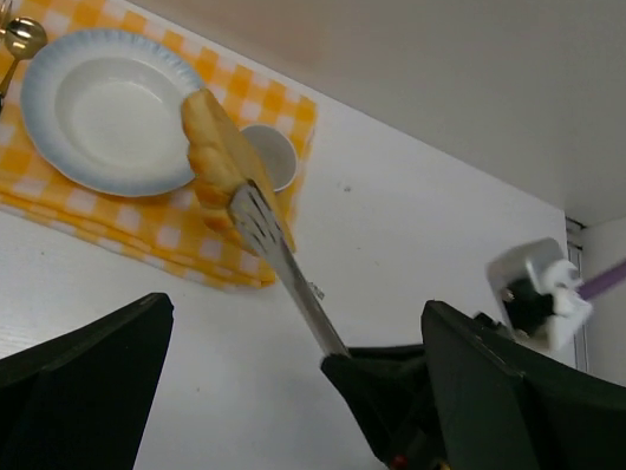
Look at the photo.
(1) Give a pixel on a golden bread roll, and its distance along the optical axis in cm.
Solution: (213, 155), 33.4 cm
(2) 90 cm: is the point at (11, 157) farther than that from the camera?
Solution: no
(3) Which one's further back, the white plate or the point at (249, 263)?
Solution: the point at (249, 263)
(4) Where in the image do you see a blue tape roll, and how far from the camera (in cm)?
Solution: can't see any blue tape roll
